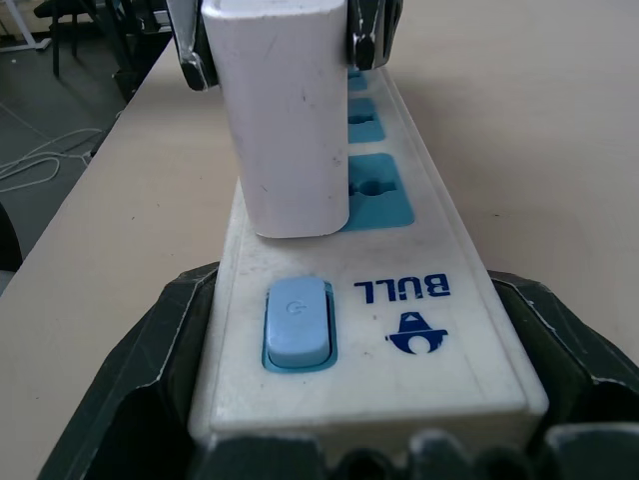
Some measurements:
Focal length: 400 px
Operator: Can you estimate how far the white charger is from the power strip, in cm?
Robot: 3.9 centimetres
Operator: Tell me the distance from the viewpoint to the power strip. In cm, please.
Robot: 7.4 centimetres
Operator: I'm about to grab the blue end switch. How wide is it, in cm?
Robot: 1.3 centimetres
